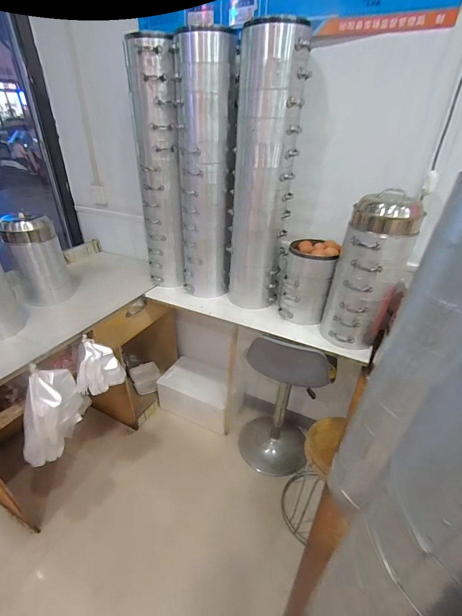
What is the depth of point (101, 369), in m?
1.117
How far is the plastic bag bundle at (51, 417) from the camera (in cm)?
108.0
